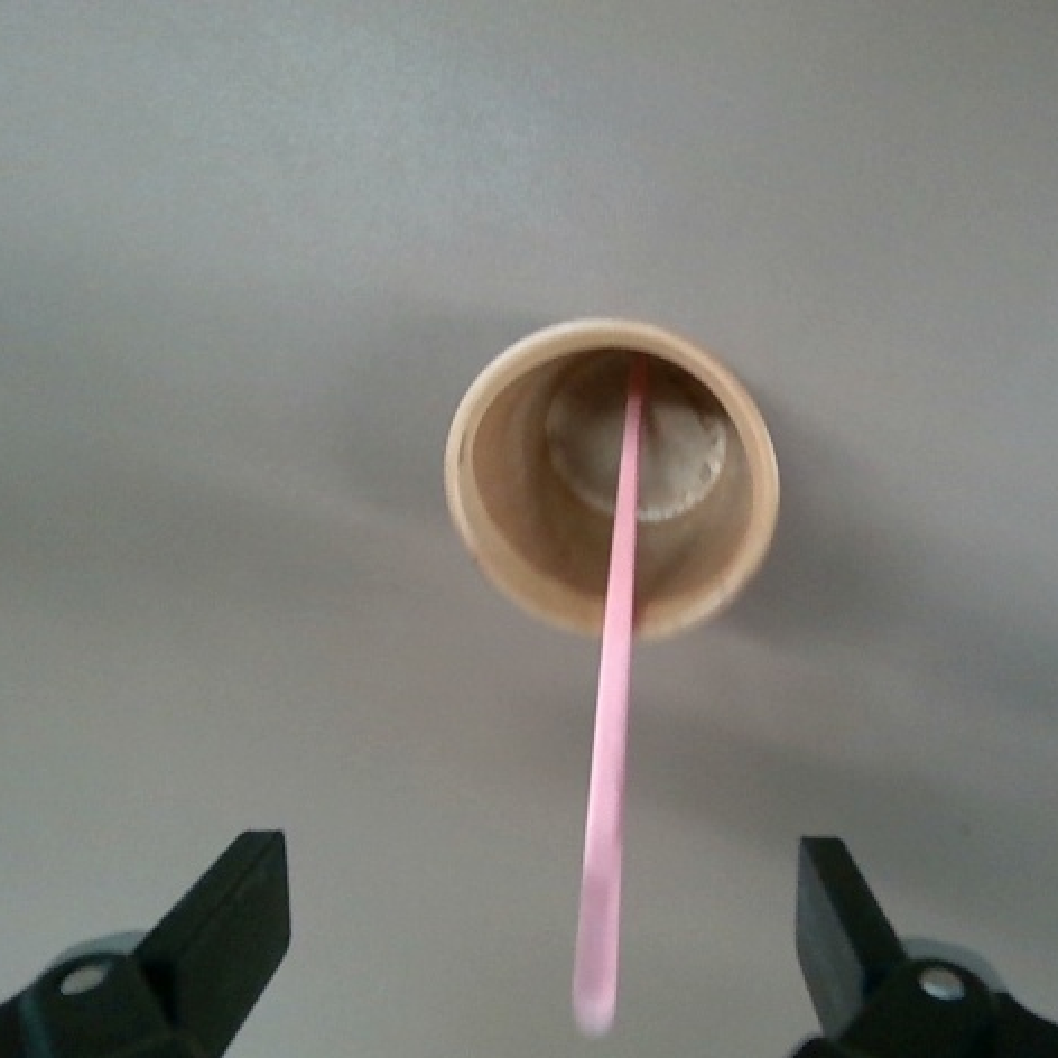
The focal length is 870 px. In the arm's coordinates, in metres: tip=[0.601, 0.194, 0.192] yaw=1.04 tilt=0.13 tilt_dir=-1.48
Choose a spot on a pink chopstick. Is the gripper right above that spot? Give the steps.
Pink chopstick: pixel (599, 895)
Where the gripper would land: (624, 603)
Error right in the image: about 0.009 m, after correcting for the viewing angle (in raw pixels, the point is left of the landing spot)
Error up in the image: about -0.011 m
Image right, in the arm's axes = (cos(yaw), sin(yaw)) = (cos(1.04), sin(1.04)) = (0.506, 0.862)
Image up, in the arm's axes = (-sin(yaw), cos(yaw)) = (-0.862, 0.506)
Move = error right * image right + error up * image up = 0.009 * (0.506, 0.862) + (-0.011) * (-0.862, 0.506) = (0.014, 0.002) m
Goal = tip + move = (0.601, 0.194) + (0.014, 0.002) = (0.615, 0.196) m
Length of the move = sqrt(0.014^2 + 0.002^2) = 0.014 m
Lined up (within 0.02 m)? 0.014 < 0.02, so yes
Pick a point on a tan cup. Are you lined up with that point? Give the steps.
Tan cup: pixel (530, 465)
Where the gripper would land: (624, 603)
Error right in the image: about -0.026 m
Error up in the image: about 0.061 m
Image right, in the arm's axes = (cos(yaw), sin(yaw)) = (cos(1.04), sin(1.04)) = (0.506, 0.862)
Image up, in the arm's axes = (-sin(yaw), cos(yaw)) = (-0.862, 0.506)
Move = error right * image right + error up * image up = -0.026 * (0.506, 0.862) + 0.061 * (-0.862, 0.506) = (-0.066, 0.008) m
Goal = tip + move = (0.601, 0.194) + (-0.066, 0.008) = (0.535, 0.202) m
Length of the move = sqrt((-0.066)^2 + 0.008^2) = 0.066 m
Lined up (within 0.02 m)? 0.066 >= 0.02, so no
